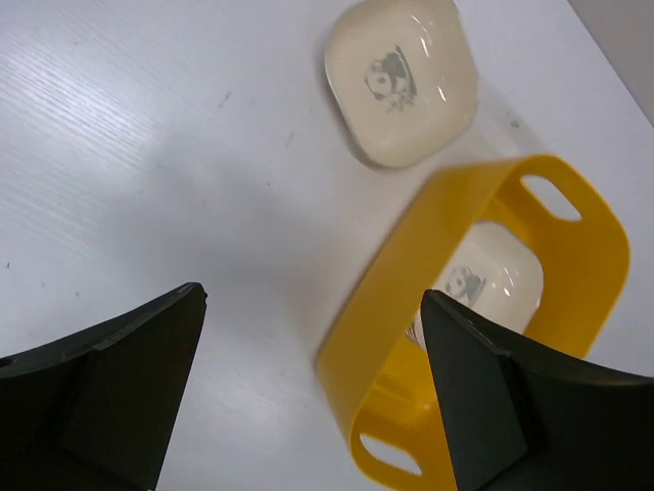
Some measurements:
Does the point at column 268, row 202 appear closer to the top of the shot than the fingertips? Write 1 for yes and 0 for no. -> 1
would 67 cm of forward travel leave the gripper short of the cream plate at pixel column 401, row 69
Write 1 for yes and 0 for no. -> 0
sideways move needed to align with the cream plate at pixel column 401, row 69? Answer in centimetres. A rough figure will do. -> right: 7 cm
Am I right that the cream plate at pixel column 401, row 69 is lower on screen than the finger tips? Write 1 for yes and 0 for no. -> 0
